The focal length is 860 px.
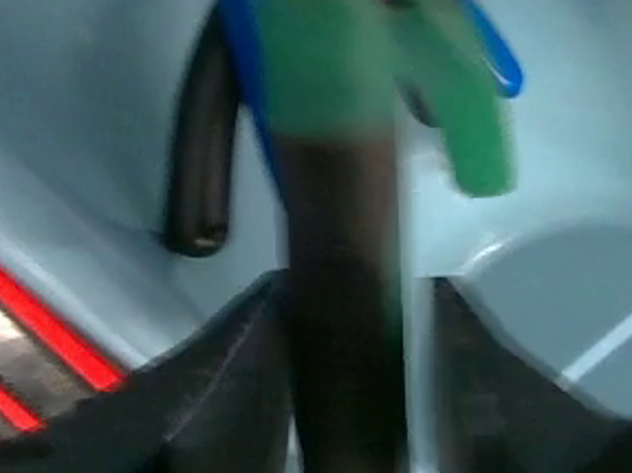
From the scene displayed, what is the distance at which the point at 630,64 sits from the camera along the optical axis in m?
0.185

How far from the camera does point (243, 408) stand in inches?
4.00

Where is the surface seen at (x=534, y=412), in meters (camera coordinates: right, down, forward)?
(0.022, 0.018, 0.085)

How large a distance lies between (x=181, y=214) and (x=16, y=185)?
34 millimetres

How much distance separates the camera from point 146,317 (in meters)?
0.151

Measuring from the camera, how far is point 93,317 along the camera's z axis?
0.145 metres

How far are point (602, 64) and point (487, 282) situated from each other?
3.30 inches

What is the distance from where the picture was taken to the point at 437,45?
0.145m

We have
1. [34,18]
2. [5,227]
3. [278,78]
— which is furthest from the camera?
[34,18]

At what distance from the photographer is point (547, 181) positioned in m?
0.241

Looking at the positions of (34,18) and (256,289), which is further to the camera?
(34,18)

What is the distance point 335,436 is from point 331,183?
0.138ft

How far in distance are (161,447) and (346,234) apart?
0.167 ft

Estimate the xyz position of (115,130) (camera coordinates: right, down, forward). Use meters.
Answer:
(-0.043, -0.023, 0.190)

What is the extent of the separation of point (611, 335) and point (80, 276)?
0.150m

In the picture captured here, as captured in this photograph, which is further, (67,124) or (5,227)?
(67,124)

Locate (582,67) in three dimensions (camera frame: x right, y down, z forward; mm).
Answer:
(64, -41, 200)

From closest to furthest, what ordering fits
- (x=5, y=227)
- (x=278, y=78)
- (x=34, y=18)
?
1. (x=278, y=78)
2. (x=5, y=227)
3. (x=34, y=18)

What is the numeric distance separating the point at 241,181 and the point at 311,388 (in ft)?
0.265

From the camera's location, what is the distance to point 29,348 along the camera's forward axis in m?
0.191

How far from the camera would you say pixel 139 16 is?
0.602 feet

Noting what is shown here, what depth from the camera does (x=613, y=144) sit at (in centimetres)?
21.8
